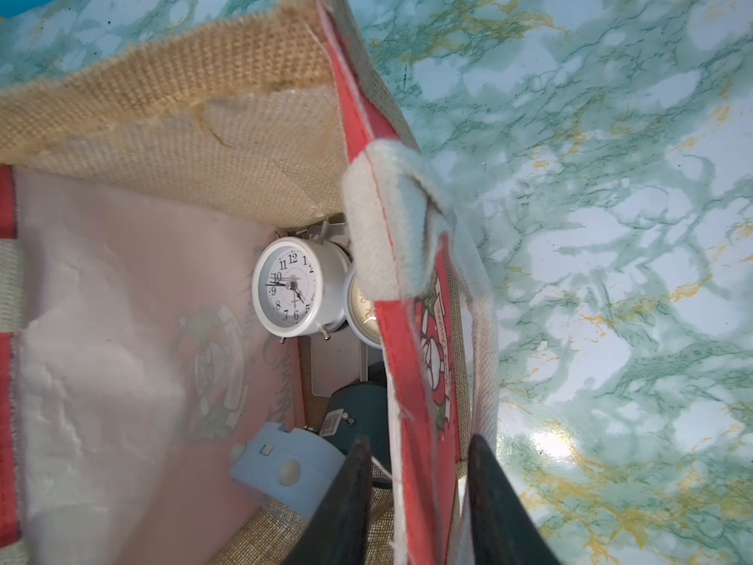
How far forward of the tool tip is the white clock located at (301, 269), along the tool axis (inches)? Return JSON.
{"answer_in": 7.5}

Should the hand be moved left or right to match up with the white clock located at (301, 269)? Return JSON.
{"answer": "left"}

